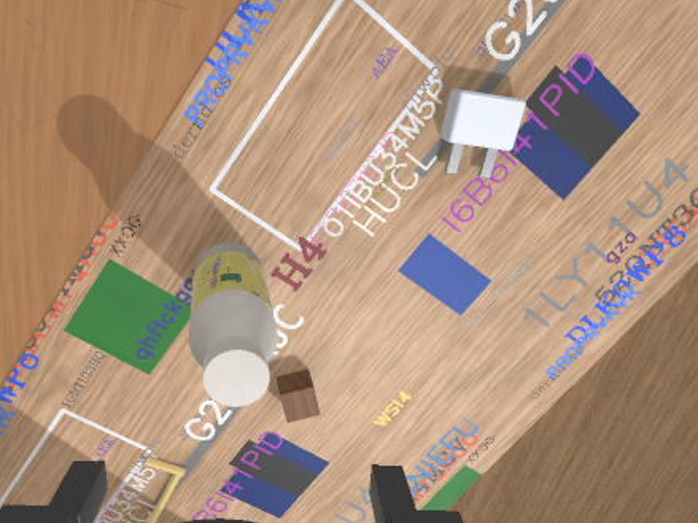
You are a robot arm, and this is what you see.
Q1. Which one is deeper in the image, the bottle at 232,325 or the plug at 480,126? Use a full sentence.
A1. Comparing how far the plug at 480,126 and the bottle at 232,325 are from the camera, the farther is the plug.

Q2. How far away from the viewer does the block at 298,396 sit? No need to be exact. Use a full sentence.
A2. The camera is separated from the block at 298,396 by 0.38 m.

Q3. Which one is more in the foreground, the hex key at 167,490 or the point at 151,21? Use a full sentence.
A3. Of the hex key at 167,490 and the point at 151,21, the lower depth value goes to the point at 151,21.

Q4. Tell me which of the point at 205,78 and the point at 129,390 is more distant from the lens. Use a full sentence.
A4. As for the point at 205,78 and the point at 129,390, the farther away is the point at 129,390.

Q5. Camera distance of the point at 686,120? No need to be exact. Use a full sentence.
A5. From the viewpoint of this photo, the point at 686,120 is 0.40 m away.

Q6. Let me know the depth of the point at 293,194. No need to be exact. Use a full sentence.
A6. Measured from the camera, the point at 293,194 is 0.36 m away.

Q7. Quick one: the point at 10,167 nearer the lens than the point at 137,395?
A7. yes

